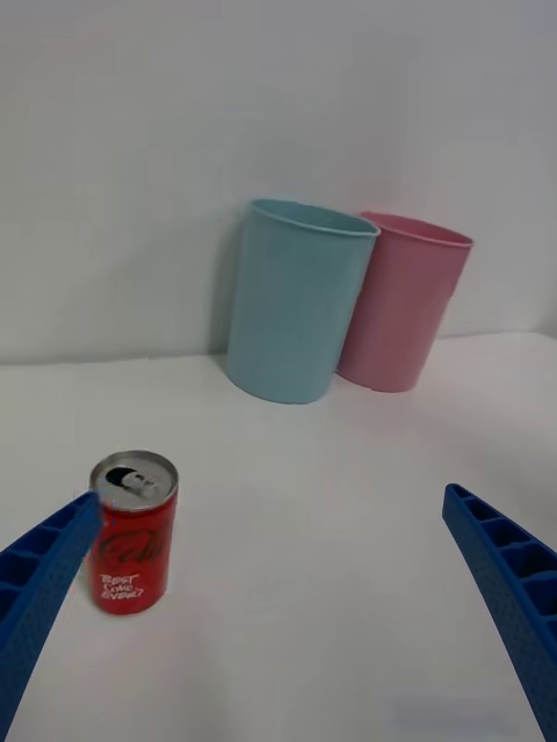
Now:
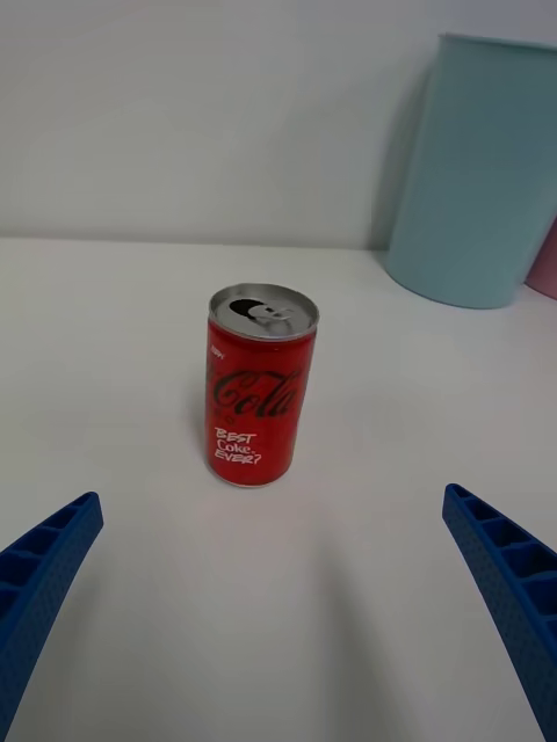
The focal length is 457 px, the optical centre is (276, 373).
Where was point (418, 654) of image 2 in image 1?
[276, 721]
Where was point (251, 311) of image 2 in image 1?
[124, 480]
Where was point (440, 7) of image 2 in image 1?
[245, 178]
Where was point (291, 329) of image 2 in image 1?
[159, 493]
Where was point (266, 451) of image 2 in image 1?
[146, 585]
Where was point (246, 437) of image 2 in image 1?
[129, 579]
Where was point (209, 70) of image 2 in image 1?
[53, 221]
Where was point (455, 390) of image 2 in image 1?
[289, 485]
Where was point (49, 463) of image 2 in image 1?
out of view
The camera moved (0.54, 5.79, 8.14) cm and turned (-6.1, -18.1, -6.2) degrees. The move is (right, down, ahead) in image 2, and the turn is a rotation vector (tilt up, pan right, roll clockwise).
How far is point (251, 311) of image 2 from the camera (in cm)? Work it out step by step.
Same point in image 1: (124, 480)
Lens distortion: small
Without the rotation = (124, 480) rotated by (6.1, 18.1, 6.2) degrees = (267, 417)
Shift in y = 417 - 311 = 106 px
Pixels from centre = 417 - 373 = 44 px
Depth = (focal length * move down - pixels from centre * move ahead) / shift = (457 * 5.79 - 44 * 8.14) / 106 = (2646.03 - 358.16) / 106 = 2287.87 / 106 = 21.6 cm
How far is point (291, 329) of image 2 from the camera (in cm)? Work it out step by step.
Same point in image 1: (159, 493)
Lens distortion: small
Without the rotation = (159, 493) rotated by (6.1, 18.1, 6.2) degrees = (298, 434)
Shift in y = 434 - 329 = 105 px
Pixels from centre = 434 - 373 = 61 px
Depth = (focal length * move down - pixels from centre * move ahead) / shift = (457 * 5.79 - 61 * 8.14) / 105 = (2646.03 - 496.54) / 105 = 2149.49 / 105 = 20.5 cm
